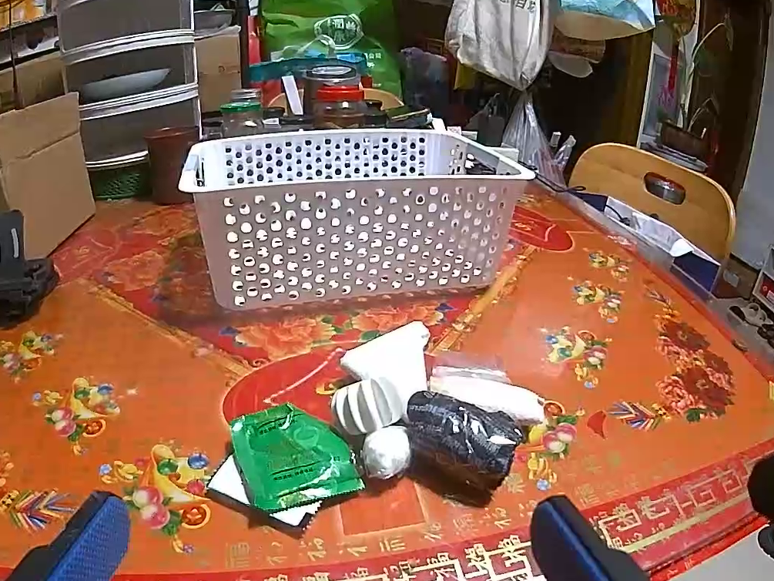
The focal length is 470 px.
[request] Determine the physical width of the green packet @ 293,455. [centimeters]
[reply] 6 cm
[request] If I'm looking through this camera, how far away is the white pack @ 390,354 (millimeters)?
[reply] 330 mm
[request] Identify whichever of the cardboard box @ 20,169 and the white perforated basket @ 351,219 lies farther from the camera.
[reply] the cardboard box
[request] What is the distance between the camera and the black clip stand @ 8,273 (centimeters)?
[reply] 40 cm
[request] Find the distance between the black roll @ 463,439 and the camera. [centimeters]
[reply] 25 cm
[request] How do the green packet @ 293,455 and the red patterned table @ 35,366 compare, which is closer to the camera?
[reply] the green packet
